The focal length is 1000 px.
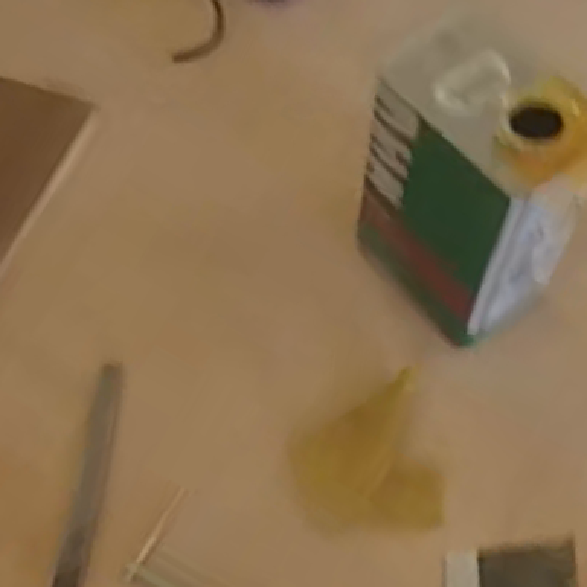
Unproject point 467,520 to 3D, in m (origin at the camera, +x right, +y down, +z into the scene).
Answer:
(0.132, 0.171, 0.772)

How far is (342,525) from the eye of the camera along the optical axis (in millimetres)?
767

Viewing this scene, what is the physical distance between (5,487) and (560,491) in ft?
1.409

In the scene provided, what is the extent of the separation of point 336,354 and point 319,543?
149mm

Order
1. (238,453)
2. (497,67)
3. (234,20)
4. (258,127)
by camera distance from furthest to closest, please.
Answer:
1. (234,20)
2. (258,127)
3. (238,453)
4. (497,67)

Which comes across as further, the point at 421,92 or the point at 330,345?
the point at 330,345

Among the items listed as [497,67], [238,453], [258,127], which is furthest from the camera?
[258,127]

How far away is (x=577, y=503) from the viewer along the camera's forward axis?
0.790 m

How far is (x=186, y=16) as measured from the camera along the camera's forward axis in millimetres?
1088

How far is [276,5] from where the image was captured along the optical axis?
1.056 m

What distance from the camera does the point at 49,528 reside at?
2.519ft

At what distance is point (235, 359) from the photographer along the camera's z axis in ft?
2.715

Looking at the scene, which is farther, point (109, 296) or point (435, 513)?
point (109, 296)

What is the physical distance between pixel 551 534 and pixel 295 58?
0.503 m

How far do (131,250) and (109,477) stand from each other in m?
0.198

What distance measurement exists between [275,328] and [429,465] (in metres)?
0.166

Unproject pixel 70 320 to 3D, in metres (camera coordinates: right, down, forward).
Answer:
(-0.187, 0.022, 0.852)

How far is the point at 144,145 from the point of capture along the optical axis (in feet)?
3.045

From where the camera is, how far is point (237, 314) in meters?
0.841

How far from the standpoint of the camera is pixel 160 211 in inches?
35.00

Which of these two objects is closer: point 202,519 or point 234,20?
point 202,519

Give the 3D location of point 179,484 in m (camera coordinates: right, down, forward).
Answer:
(-0.087, 0.145, 0.784)

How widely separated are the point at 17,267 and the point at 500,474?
0.445 m
